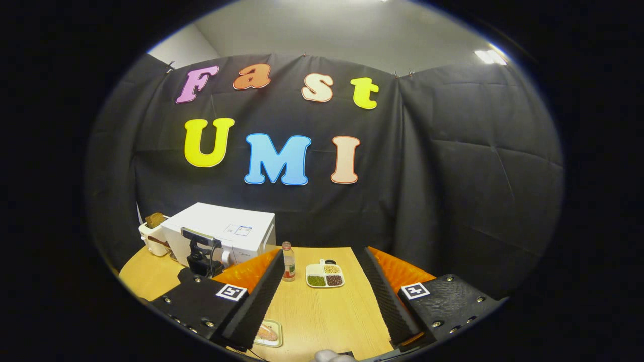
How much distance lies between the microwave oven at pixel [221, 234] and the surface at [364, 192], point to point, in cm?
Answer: About 79cm
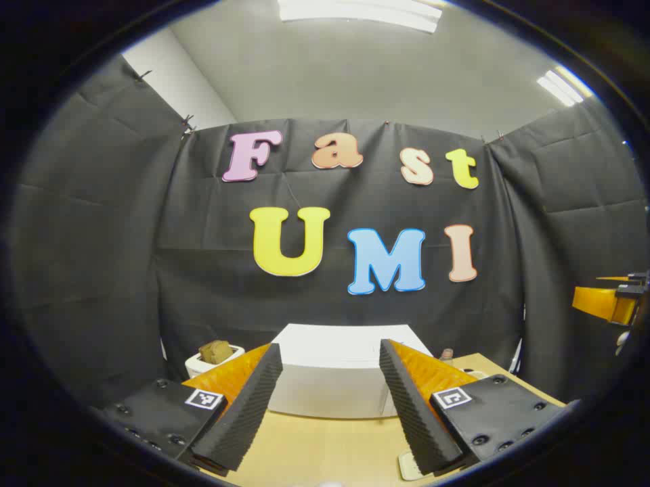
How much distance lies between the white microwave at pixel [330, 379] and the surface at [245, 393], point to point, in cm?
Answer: About 47cm
